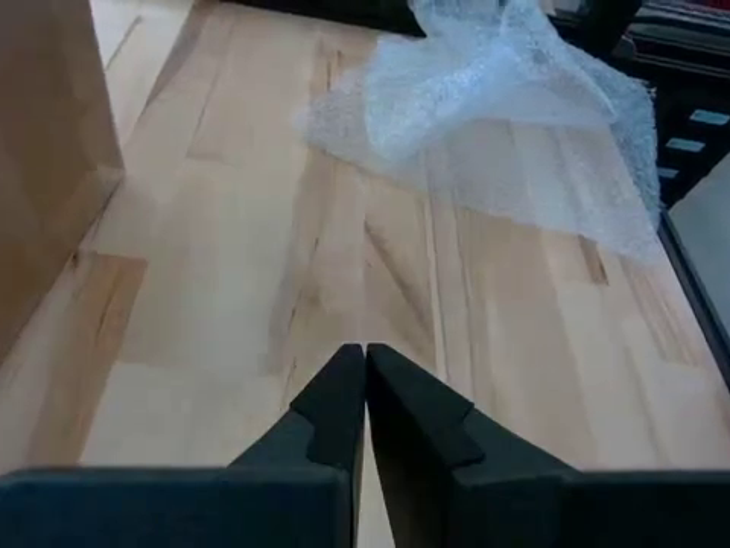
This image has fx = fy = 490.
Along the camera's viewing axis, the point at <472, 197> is 40.1 cm out.
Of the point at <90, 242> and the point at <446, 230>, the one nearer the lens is the point at <90, 242>.
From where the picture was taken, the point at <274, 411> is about 25.5 cm away.
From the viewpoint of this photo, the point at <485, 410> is 28.6 cm away.
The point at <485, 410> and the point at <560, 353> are 7.2 cm apart.
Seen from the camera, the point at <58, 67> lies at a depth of 23.0 cm.
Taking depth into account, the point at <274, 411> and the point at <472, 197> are 23.8 cm apart.
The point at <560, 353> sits 32.4 cm from the camera.
